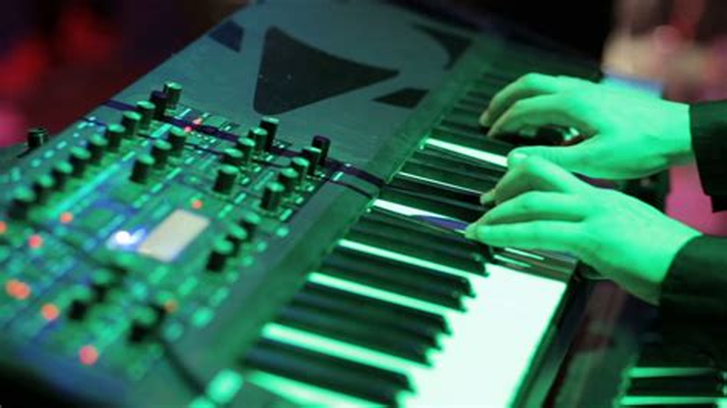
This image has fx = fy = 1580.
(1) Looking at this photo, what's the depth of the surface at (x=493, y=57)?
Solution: About 1220 mm
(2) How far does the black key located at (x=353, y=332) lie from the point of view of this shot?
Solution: About 845 mm
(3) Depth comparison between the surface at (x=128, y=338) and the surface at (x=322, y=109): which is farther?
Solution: The surface at (x=322, y=109)
